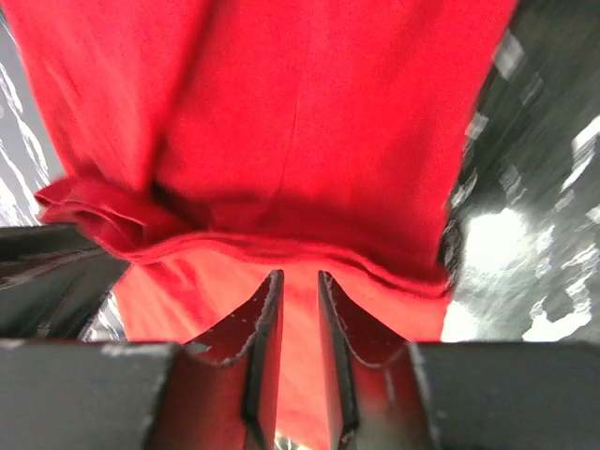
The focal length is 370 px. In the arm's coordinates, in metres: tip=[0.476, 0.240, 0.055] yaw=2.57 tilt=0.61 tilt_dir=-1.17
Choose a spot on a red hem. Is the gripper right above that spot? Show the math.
Red hem: at (282, 247)
Where the gripper would land: (323, 250)
Error right in the picture ≈ -0.021 m
Error up in the picture ≈ -0.005 m
Picture right, in the arm's axes = (cos(yaw), sin(yaw)) = (cos(2.57), sin(2.57)) = (-0.841, 0.541)
Picture up, in the arm's axes = (-sin(yaw), cos(yaw)) = (-0.541, -0.841)
Move = error right × picture right + error up × picture up = -0.021 × (-0.841, 0.541) + (-0.005) × (-0.541, -0.841) = (0.020, -0.007) m
Target = tip + move = (0.476, 0.240) + (0.020, -0.007) = (0.496, 0.233) m
Length of the move = √(0.020² + (-0.007)²) = 0.021 m
Lined up (within 0.02 m)? 0.021 ≥ 0.02, so no
